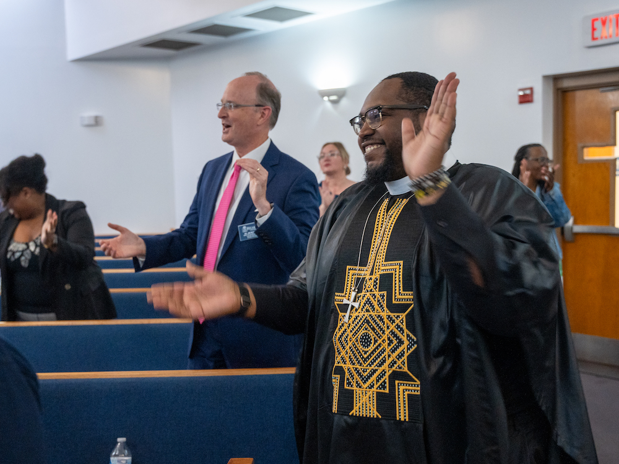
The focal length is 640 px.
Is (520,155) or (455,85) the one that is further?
(520,155)

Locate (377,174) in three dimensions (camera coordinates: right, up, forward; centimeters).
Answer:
(16, 14, 156)

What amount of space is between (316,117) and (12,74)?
4.64 meters

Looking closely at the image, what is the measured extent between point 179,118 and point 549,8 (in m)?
4.99

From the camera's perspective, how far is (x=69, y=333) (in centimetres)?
295

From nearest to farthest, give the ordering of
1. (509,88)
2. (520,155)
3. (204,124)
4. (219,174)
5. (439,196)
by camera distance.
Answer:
(439,196), (219,174), (520,155), (509,88), (204,124)

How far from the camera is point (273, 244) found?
205 centimetres

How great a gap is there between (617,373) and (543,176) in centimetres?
165

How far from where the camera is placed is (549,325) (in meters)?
1.27

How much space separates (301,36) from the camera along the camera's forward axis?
22.8 ft

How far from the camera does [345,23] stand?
6.48 metres

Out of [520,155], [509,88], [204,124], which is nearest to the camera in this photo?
[520,155]

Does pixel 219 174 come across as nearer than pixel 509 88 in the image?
Yes

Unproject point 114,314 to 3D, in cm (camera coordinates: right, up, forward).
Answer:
(-102, -44, 341)

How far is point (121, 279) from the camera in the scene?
4.92 m

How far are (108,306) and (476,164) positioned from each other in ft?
7.97

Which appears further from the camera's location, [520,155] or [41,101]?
[41,101]

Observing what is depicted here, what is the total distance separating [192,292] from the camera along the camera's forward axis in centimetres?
151

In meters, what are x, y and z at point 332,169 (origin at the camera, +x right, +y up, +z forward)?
(0.19, 0.52, 5.35)

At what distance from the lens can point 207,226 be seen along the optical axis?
237 centimetres

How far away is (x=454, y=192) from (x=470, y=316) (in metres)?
0.27

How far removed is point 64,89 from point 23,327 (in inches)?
265

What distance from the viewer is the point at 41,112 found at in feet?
29.1
